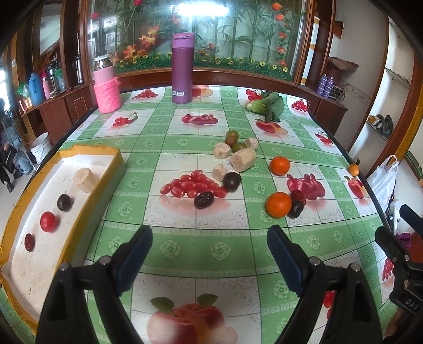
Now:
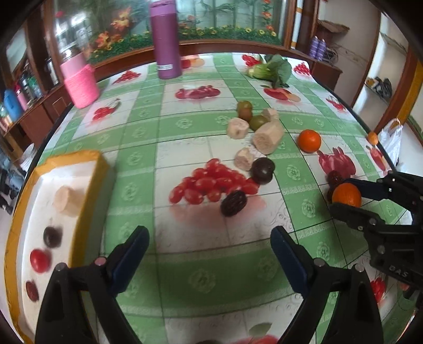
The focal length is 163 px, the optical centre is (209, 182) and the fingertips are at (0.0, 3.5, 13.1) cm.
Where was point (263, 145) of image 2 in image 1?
[237, 165]
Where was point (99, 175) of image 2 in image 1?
[114, 167]
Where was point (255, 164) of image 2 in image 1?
[226, 176]
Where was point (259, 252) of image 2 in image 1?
[216, 237]
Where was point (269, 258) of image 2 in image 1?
[224, 244]
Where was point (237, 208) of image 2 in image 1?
[206, 204]
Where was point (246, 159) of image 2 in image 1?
[219, 172]
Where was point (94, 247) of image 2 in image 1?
[98, 214]
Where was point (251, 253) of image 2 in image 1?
[210, 237]
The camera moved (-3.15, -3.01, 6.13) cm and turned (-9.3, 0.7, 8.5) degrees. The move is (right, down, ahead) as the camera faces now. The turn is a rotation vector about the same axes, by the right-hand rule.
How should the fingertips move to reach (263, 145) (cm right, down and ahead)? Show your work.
Same point in image 1: (237, 165)
Lens distortion: too large to triangulate
Depth by eye ≈ 18.4 cm
Right of the camera ≈ 6.5 cm
Down from the camera ≈ -4.3 cm
From the fingertips = (right, down, depth) − fingertips = (6.5, -4.3, 18.4) − (0.0, 3.5, 13.1) = (6.5, -7.8, 5.3) cm
If I closed now, would that point be between the fingertips? no
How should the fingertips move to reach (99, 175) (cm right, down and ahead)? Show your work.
Same point in image 1: (114, 167)
Lens distortion: too large to triangulate
Depth by eye ≈ 13.7 cm
Right of the camera ≈ -11.1 cm
Down from the camera ≈ -0.7 cm
From the fingertips = (right, down, depth) − fingertips = (-11.1, -0.7, 13.7) − (0.0, 3.5, 13.1) = (-11.1, -4.2, 0.6) cm
If I closed now, would that point be between the fingertips? no
